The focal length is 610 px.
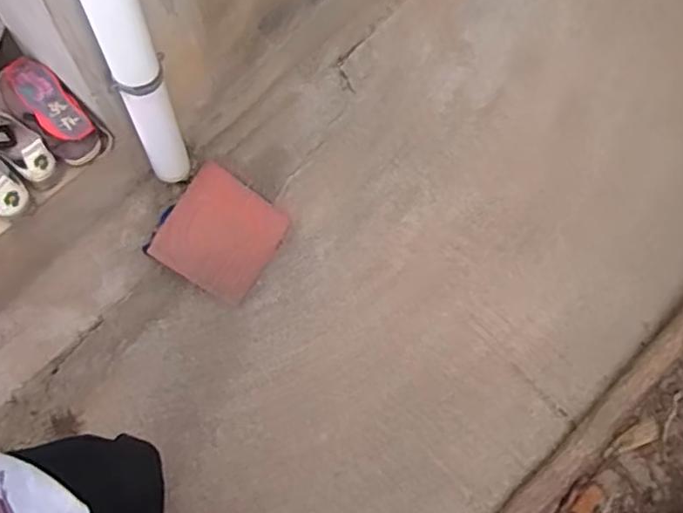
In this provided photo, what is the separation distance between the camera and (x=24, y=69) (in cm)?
108.3

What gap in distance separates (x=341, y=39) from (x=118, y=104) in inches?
25.27

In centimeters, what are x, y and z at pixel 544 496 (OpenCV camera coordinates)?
(39.5, 46.8, 122.5)

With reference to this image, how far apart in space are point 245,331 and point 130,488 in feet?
1.754

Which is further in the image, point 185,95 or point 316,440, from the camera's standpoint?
point 316,440

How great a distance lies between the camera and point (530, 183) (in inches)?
58.45

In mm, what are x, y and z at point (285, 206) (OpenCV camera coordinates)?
(-134, -119, 1445)

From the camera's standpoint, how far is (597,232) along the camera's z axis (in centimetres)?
148.0

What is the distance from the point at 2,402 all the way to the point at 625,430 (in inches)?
50.79

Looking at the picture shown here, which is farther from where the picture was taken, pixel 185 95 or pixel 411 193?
pixel 411 193

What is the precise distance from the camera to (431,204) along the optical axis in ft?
4.841

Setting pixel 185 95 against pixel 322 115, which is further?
pixel 322 115

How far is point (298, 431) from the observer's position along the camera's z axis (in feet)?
4.530

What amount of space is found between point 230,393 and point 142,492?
0.469 m

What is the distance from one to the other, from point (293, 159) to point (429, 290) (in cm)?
44.5

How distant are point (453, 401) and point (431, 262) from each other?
1.041 feet

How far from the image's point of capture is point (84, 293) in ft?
4.080

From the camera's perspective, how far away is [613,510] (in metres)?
1.298

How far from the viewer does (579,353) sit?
138.8 centimetres

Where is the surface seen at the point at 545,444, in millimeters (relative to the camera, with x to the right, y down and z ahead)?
(434, 400, 1339)

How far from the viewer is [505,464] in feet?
4.384
